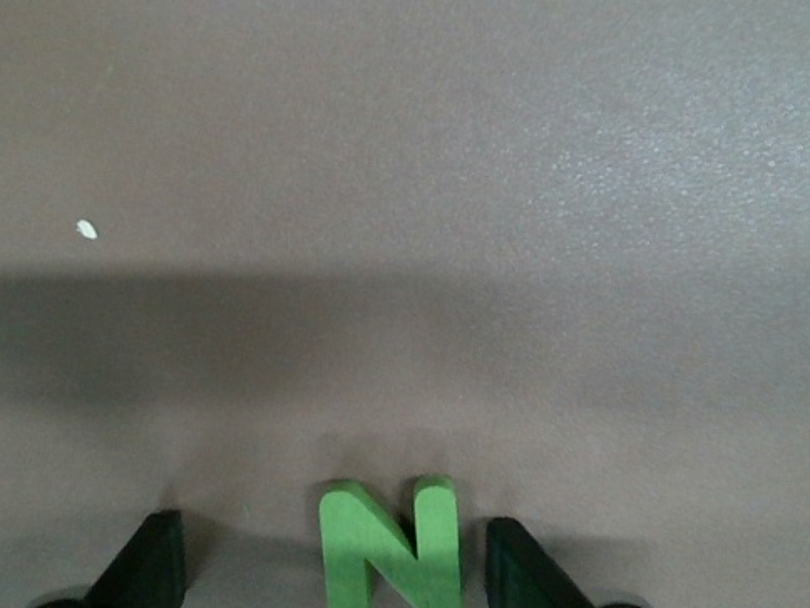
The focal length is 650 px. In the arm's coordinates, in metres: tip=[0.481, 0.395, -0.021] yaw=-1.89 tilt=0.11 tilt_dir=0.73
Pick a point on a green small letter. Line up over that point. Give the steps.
Green small letter: at (362, 535)
Where the gripper would land: (339, 530)
Gap right in the picture ≈ 0.009 m
Gap up in the picture ≈ 0.009 m
Picture right, in the arm's axes = (cos(yaw), sin(yaw)) = (cos(-1.89), sin(-1.89)) = (-0.314, -0.949)
Picture up, in the arm's axes = (-sin(yaw), cos(yaw)) = (0.949, -0.314)
Move = gap right × picture right + gap up × picture up = 0.009 × (-0.314, -0.949) + 0.009 × (0.949, -0.314) = (0.006, -0.011) m
Goal = tip + move = (0.481, 0.395) + (0.006, -0.011) = (0.487, 0.384) m
Distance to move = √(0.006² + (-0.011)²) = 0.013 m
Lined up to begin with (within 0.02 m)? 0.013 < 0.02, so yes
